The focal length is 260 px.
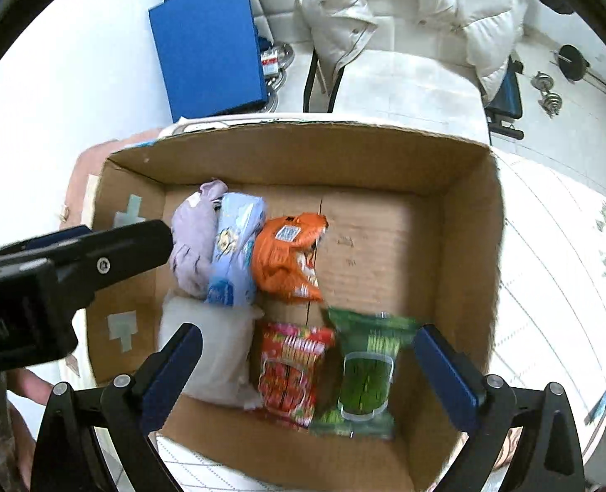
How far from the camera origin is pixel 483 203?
0.417 feet

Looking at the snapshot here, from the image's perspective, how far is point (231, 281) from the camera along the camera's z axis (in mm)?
184

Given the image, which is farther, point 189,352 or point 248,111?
point 248,111

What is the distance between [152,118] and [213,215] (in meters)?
0.592

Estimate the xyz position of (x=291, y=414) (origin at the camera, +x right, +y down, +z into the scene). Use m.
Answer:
(-0.011, 0.152, 0.195)

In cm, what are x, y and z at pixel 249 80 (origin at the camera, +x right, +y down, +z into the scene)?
(-13.8, -42.7, 54.8)

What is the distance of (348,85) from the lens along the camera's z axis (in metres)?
0.564

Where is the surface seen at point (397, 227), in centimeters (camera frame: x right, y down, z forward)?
(8.5, -1.7, 21.9)

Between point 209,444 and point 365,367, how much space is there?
0.474 feet

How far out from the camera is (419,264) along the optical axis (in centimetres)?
21.2

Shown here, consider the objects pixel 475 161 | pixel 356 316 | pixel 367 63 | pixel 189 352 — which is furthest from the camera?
pixel 367 63

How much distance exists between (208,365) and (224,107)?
0.631 m

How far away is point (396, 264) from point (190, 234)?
19.3 centimetres

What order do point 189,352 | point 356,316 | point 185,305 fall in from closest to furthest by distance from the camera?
point 189,352, point 356,316, point 185,305

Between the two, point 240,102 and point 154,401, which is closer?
point 154,401

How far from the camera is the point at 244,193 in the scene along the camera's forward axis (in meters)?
0.255

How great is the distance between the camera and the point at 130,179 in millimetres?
225

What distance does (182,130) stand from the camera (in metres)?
0.302

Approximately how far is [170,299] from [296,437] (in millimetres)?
178

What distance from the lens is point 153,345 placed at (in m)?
0.272

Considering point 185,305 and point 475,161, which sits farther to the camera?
point 185,305

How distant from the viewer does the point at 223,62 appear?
520 mm

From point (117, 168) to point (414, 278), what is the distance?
31.0 cm
